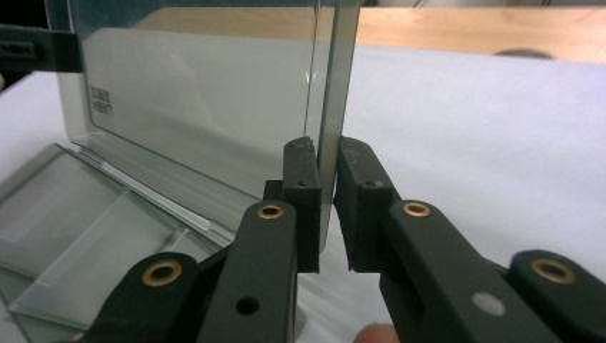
I want the one farther from the camera, point (47, 156) or point (379, 15).
Point (379, 15).
Which lies at the greater depth: point (489, 196) or point (388, 130)?
Point (388, 130).
is point (528, 202) closer than 240 mm to the camera
Yes.
depth from camera for point (309, 302)
Roughly is fine.
136 mm.
Quick sanity check: point (50, 236) more than 300 mm out from the camera?
No.
